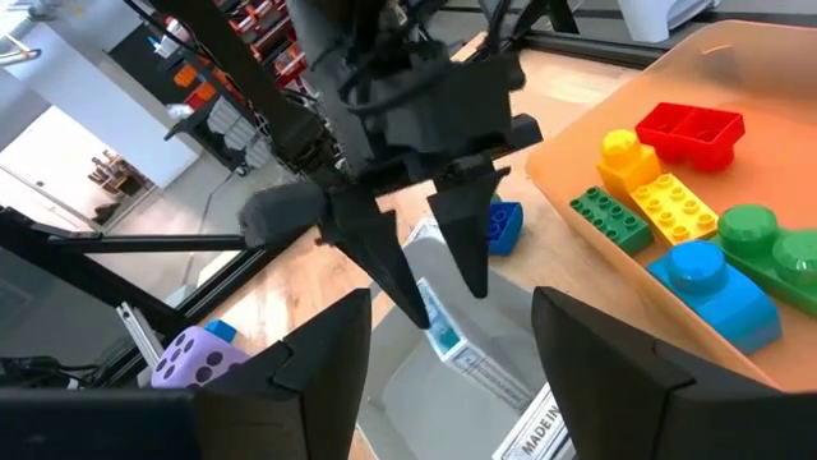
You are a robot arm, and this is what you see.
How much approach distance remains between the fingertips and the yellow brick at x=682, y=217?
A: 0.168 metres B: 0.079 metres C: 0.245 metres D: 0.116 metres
A

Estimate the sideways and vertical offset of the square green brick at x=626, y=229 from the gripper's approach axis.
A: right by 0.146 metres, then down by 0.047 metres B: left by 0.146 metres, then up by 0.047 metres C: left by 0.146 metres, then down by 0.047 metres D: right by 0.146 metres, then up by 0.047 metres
A

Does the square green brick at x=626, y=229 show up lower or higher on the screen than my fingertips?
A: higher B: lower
A

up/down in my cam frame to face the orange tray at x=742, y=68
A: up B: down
A

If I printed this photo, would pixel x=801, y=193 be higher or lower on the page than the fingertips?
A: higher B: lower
A

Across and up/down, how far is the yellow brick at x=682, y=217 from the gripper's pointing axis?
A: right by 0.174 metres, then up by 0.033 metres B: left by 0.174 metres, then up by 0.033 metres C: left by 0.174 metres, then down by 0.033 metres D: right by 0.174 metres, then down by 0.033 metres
D

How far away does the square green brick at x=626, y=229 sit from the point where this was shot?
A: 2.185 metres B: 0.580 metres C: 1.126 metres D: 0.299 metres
D

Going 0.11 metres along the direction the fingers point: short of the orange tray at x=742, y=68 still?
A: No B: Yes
B

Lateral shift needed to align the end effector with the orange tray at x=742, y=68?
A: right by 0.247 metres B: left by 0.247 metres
A

